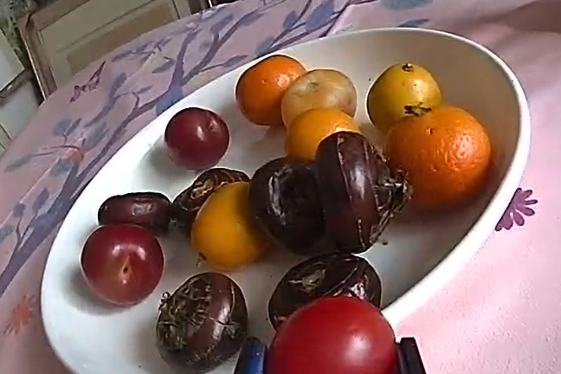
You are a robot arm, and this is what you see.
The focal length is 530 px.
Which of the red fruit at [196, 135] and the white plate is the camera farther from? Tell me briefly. I think the red fruit.
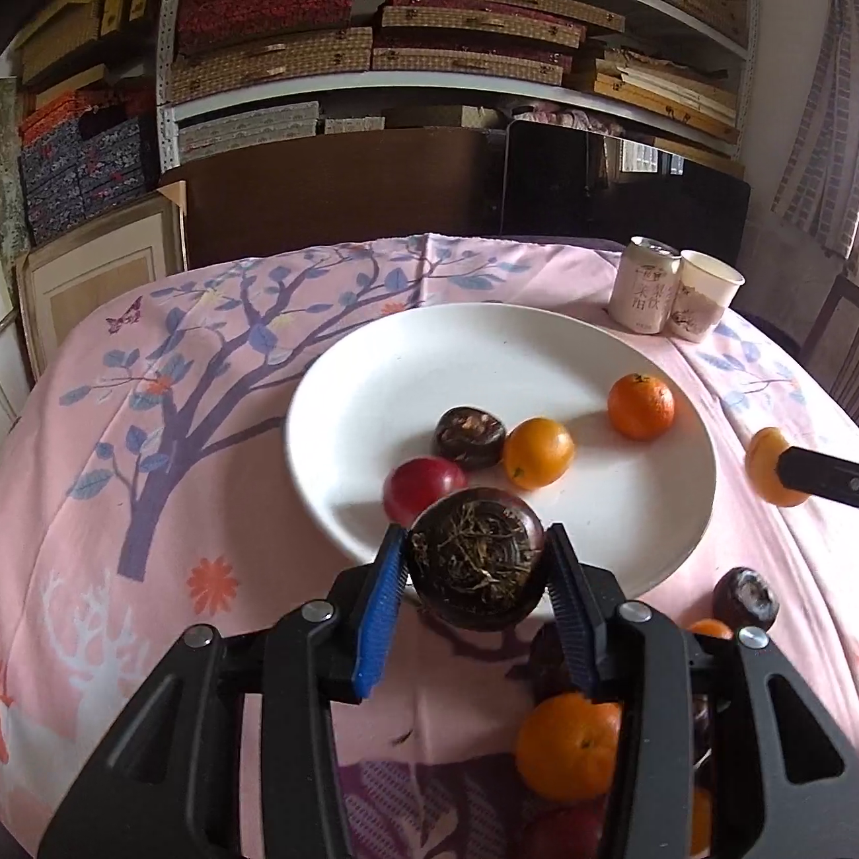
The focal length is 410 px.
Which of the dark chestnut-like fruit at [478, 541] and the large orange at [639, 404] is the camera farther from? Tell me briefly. I think the large orange.
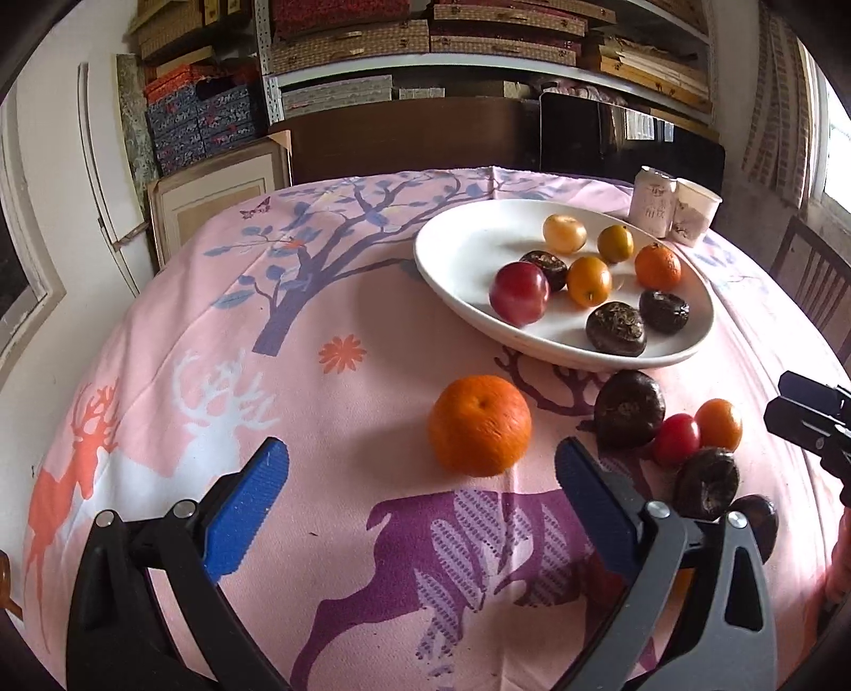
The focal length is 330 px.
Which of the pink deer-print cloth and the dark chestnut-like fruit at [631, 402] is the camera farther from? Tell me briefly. I think the pink deer-print cloth.
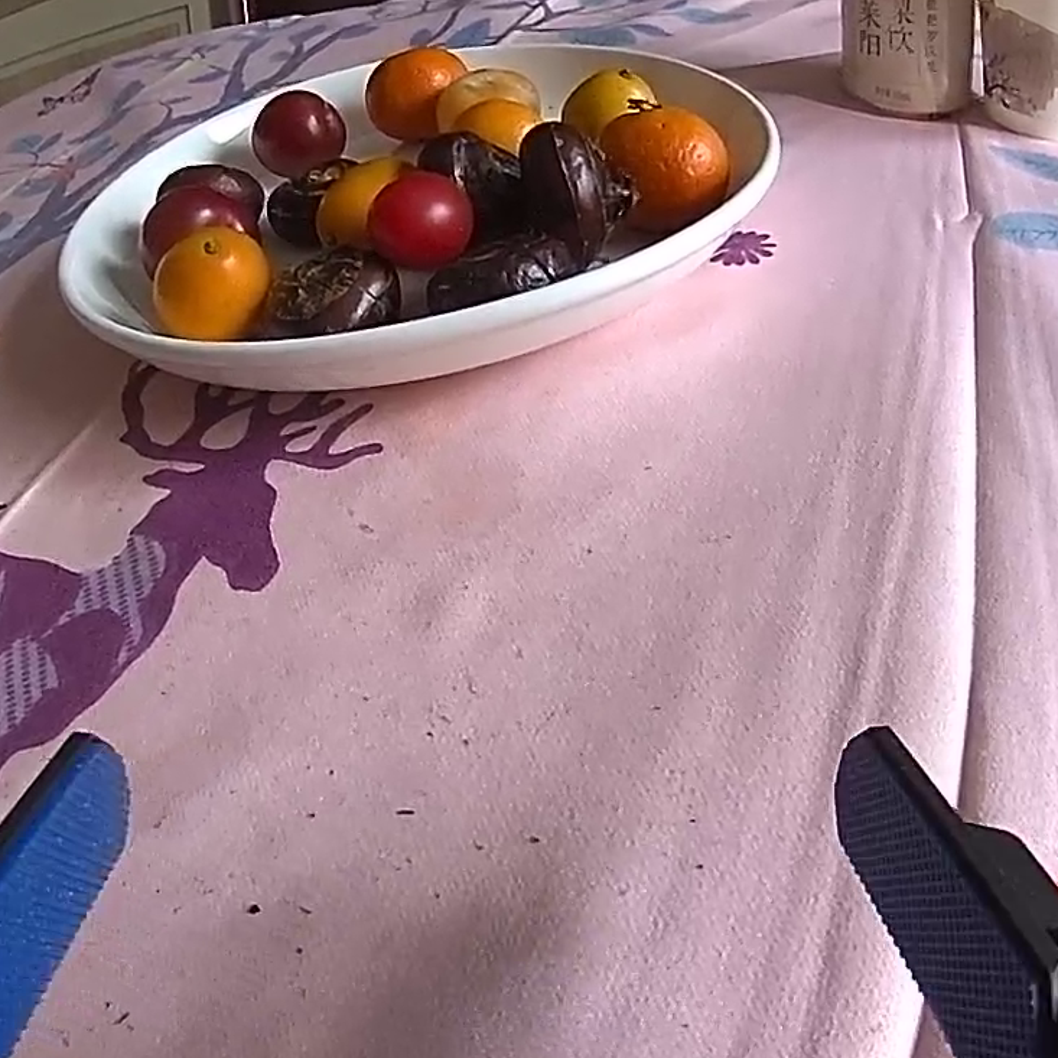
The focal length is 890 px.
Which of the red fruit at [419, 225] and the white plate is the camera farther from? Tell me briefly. I think the white plate.
